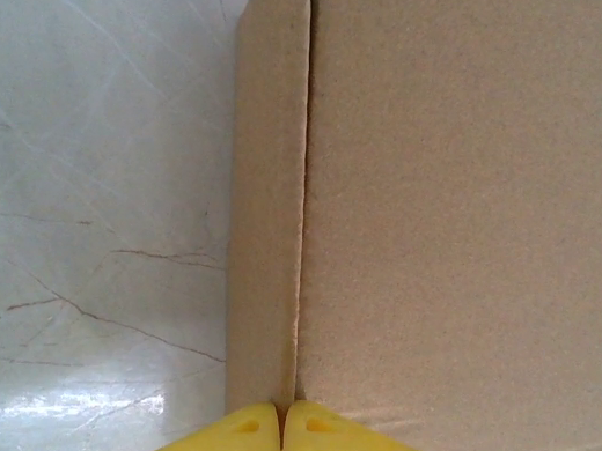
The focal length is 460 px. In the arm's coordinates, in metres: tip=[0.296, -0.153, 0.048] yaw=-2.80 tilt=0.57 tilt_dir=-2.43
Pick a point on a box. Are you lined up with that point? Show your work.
Box: at (441, 244)
Going straight down, the gripper lands at: (232, 379)
Offset right in the image ≈ 0.063 m
Offset up in the image ≈ 0.028 m
Image right, in the arm's axes = (cos(yaw), sin(yaw)) = (cos(-2.80), sin(-2.80)) = (-0.942, -0.335)
Image up, in the arm's axes = (-sin(yaw), cos(yaw)) = (0.335, -0.942)
Move = offset right × image right + offset up × image up = 0.063 × (-0.942, -0.335) + 0.028 × (0.335, -0.942) = (-0.050, -0.047) m
New position = tip + move = (0.296, -0.153) + (-0.050, -0.047) = (0.246, -0.200) m
Length of the move = √((-0.050)² + (-0.047)²) = 0.069 m
Lined up (within 0.02 m)? 0.069 ≥ 0.02, so no
